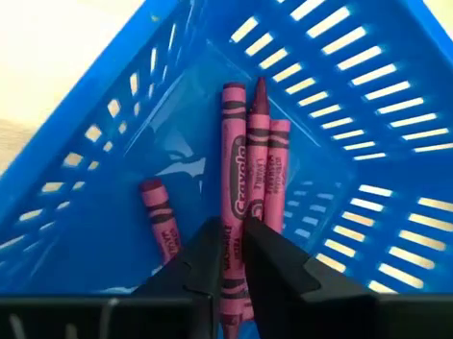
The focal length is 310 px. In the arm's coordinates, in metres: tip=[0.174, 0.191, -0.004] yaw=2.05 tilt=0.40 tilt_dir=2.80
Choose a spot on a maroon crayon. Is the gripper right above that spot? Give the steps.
Maroon crayon: at (235, 153)
Where the gripper would land: (226, 220)
Offset right in the image ≈ -0.002 m
Offset up in the image ≈ 0.026 m
Image right, in the arm's axes = (cos(yaw), sin(yaw)) = (cos(2.05), sin(2.05)) = (-0.461, 0.887)
Image up, in the arm's axes = (-sin(yaw), cos(yaw)) = (-0.887, -0.461)
Move = offset right × image right + offset up × image up = -0.002 × (-0.461, 0.887) + 0.026 × (-0.887, -0.461) = (-0.022, -0.014) m
Goal = tip + move = (0.174, 0.191) + (-0.022, -0.014) = (0.152, 0.177) m
Distance to move = √((-0.022)² + (-0.014)²) = 0.026 m
Lined up (within 0.02 m)? 0.026 ≥ 0.02, so no
